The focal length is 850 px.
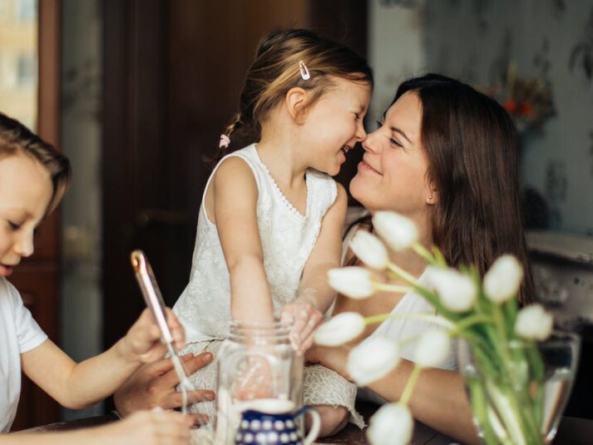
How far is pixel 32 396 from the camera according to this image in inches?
112

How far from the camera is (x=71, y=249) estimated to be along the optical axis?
11.6 feet

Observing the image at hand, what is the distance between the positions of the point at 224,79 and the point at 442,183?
1870 millimetres

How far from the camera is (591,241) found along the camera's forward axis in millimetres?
2300

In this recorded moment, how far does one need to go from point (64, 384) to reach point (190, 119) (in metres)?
2.20

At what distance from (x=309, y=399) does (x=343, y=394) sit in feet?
0.19

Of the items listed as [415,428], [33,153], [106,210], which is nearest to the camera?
[33,153]

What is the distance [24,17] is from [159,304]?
7.12 feet

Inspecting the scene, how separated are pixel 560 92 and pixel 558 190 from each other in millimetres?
305

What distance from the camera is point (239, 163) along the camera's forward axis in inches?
64.7

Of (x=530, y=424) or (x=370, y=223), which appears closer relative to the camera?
(x=530, y=424)

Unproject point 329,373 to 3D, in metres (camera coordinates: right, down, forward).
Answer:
(0.06, 0.26, 1.47)

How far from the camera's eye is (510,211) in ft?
5.66

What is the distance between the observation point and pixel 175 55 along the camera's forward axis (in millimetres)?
3402

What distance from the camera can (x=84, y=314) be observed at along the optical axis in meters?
3.56

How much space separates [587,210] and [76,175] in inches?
79.6

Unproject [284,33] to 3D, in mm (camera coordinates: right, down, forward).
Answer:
(-26, -393, 1768)

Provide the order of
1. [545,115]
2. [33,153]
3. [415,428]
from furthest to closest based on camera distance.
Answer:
[545,115]
[415,428]
[33,153]

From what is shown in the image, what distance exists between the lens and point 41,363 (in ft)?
4.48

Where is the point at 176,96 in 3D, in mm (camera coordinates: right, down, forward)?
(-483, -506, 3414)

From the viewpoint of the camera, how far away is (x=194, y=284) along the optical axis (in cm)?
176

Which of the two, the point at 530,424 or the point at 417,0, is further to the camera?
the point at 417,0

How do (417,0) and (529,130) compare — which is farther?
(417,0)
